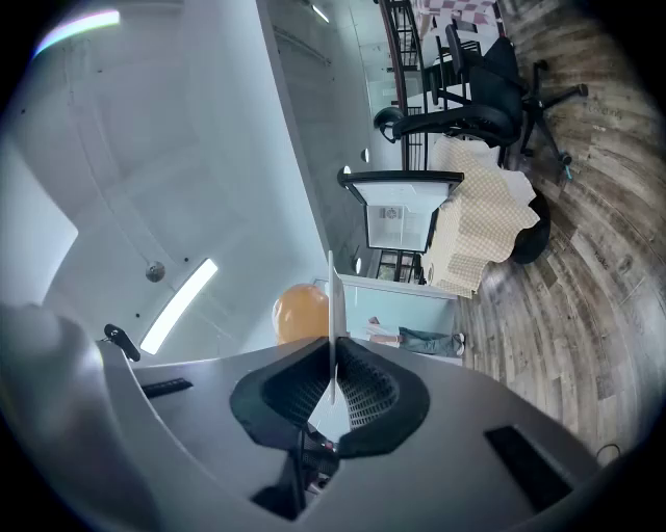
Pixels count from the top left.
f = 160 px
(1) How much further from the camera does the point at (x=259, y=188) appear to be than the point at (x=295, y=165), in meters? Leave out the unit.
Solution: 0.4
(2) does the point at (x=458, y=300) exceed 1.3 metres in distance from the camera
Solution: Yep.
(3) Which of the point at (x=382, y=261) and the point at (x=225, y=366) is at the front, depth-wise?
Solution: point at (x=225, y=366)
(4) If I'm looking through this camera, how far away is the point at (x=341, y=132), in meters? Leave out the unit.
Solution: 3.9
(5) From the viewpoint of this shot, is the point at (x=440, y=214) under 0.39 metres away?
Solution: Nope.
